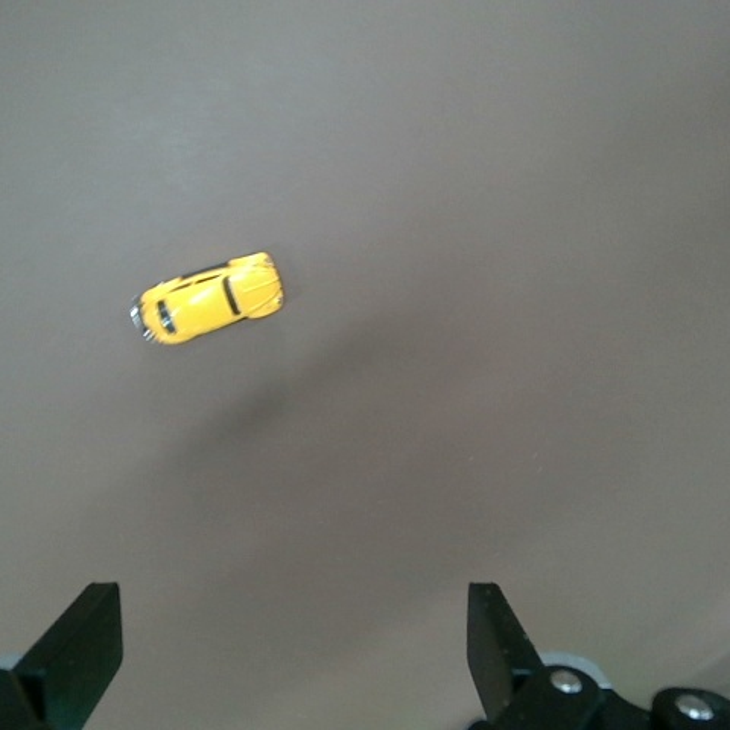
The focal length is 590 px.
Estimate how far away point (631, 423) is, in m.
0.544
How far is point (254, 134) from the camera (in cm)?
43.0
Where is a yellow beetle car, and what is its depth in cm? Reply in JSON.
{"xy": [198, 303], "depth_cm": 43.1}
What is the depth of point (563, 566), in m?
0.575
